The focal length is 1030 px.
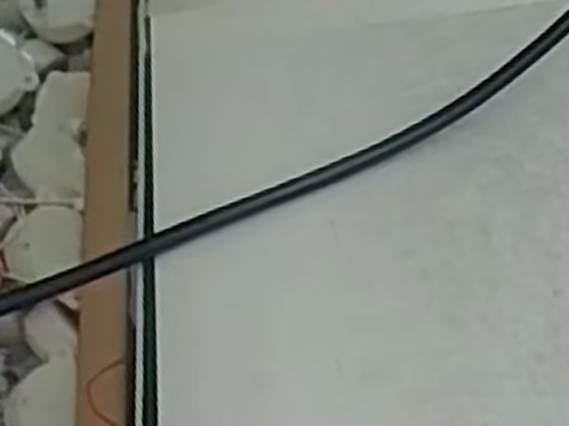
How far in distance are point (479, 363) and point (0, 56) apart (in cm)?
24.5

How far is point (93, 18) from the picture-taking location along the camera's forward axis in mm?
439

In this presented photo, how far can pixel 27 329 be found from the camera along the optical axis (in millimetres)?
380

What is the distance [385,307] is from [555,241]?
0.046 m

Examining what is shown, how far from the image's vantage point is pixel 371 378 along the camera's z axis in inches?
9.53

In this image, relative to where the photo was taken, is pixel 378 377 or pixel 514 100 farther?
pixel 514 100

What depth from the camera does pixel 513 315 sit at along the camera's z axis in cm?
24.3

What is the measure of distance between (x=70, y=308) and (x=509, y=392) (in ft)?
0.622

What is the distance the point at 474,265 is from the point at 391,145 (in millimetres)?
40

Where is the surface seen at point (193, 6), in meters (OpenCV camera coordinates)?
(-0.027, -0.062, 0.310)

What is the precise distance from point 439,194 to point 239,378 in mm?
67

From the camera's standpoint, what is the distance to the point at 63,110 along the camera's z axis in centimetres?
41.6

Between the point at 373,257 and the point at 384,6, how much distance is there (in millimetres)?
83

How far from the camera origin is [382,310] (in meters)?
0.248

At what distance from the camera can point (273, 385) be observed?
0.245m

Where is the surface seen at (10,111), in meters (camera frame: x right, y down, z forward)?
(-0.106, -0.040, 0.420)

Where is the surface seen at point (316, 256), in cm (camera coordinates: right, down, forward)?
(0.8, 1.1, 25.6)

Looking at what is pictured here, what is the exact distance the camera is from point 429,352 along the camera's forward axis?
0.794 ft

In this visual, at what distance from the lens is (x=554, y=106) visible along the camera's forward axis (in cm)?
26.6
